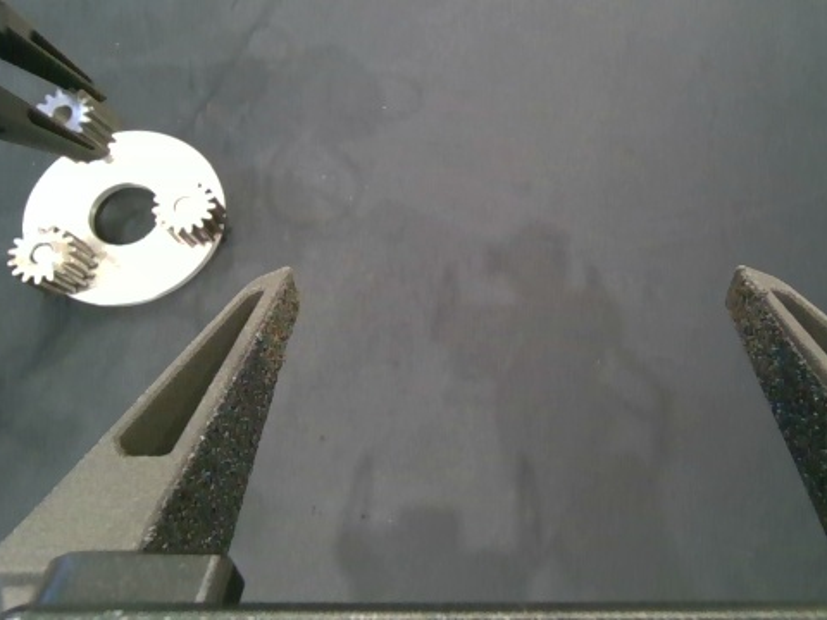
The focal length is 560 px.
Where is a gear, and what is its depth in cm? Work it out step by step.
Position in the image: (52, 259)
Opposite edges: (41, 287), (63, 231)
Apparent span = √((63 − 41)² + (287 − 231)²) = 60 px
Physical span ≈ 3.9 cm
Depth = focal length × physical span ÷ apparent span = 560 × 3.9 ÷ 60 = 36.4 cm
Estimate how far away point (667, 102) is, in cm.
47.4
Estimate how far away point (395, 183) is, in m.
0.434
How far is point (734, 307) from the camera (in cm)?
12.4
